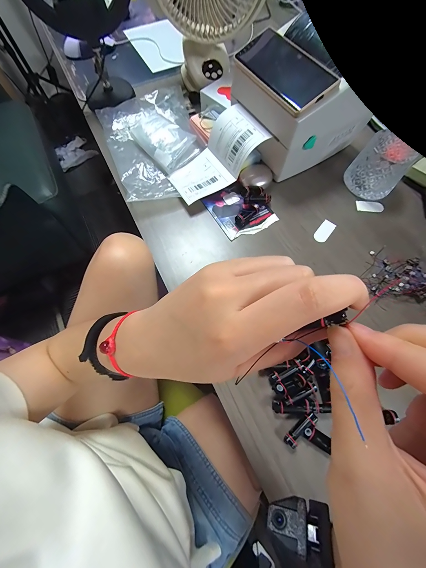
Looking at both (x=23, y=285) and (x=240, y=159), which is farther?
(x=23, y=285)

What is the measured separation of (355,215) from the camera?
0.436 m

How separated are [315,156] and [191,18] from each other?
1.148 feet

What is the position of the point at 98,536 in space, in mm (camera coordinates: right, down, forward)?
(-89, 195, 183)

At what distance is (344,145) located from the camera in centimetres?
47.3

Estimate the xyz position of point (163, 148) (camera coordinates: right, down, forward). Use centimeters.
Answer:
(-9.6, -26.1, 45.4)

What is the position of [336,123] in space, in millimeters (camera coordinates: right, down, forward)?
(200, -260, 384)

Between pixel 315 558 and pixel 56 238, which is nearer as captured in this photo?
pixel 315 558

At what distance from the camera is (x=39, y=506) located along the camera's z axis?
179 millimetres

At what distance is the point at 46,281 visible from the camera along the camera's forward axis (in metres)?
0.997

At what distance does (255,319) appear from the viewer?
103mm

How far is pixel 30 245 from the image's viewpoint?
884 mm

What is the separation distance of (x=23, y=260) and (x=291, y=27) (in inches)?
40.83

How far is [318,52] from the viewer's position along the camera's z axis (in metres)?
0.353

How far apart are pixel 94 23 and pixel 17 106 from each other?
3.106ft

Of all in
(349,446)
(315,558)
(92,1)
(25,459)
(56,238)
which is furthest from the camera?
(56,238)

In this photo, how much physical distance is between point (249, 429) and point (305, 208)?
37.7 centimetres

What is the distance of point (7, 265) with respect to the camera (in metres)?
0.867

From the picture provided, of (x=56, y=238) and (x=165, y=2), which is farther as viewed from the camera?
(x=56, y=238)

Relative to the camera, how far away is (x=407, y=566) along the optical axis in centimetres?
8.4

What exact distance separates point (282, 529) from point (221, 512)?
28.0 cm

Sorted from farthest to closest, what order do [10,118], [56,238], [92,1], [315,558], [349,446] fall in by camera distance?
[10,118], [56,238], [92,1], [315,558], [349,446]

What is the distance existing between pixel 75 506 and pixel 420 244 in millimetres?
576
